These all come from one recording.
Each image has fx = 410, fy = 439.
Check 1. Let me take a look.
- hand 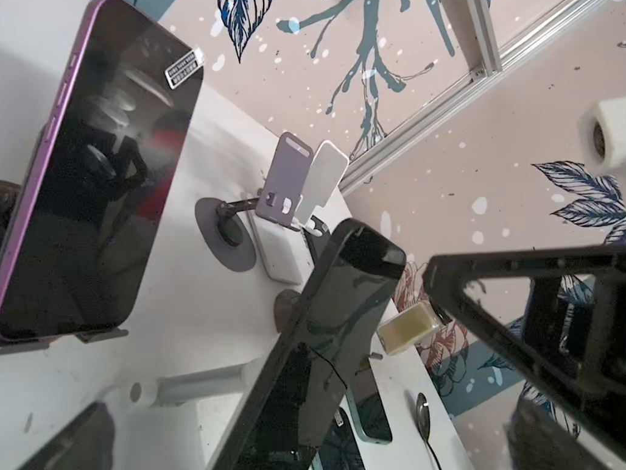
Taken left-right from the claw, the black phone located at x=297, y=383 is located 0.005 meters to the left.
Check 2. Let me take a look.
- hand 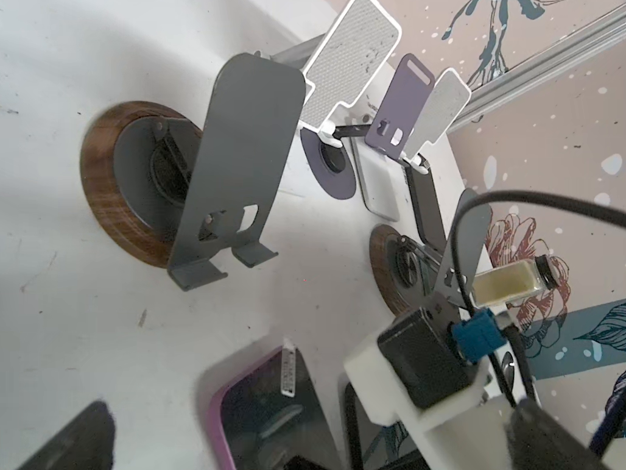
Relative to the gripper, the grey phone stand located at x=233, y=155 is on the left.
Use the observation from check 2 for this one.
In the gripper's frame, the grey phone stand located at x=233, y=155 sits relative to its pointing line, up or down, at 0.012 meters up.
